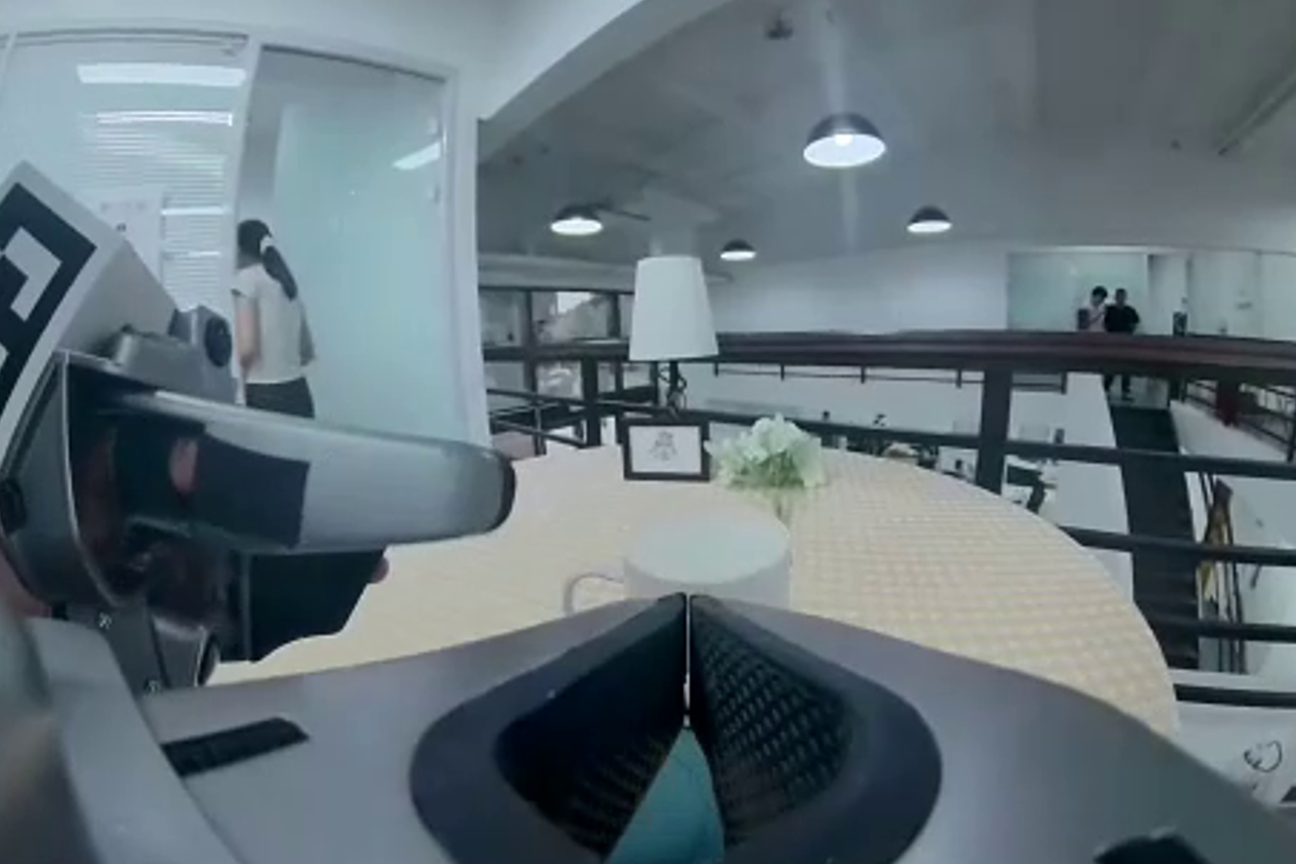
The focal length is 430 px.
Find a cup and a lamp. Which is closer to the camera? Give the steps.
Cup: at (733, 556), depth ~ 18.1 cm
Lamp: at (670, 327), depth ~ 69.8 cm
Comparison: 18.1 < 69.8
Answer: cup
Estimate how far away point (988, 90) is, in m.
2.771
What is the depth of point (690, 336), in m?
0.703
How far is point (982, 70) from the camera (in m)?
2.552
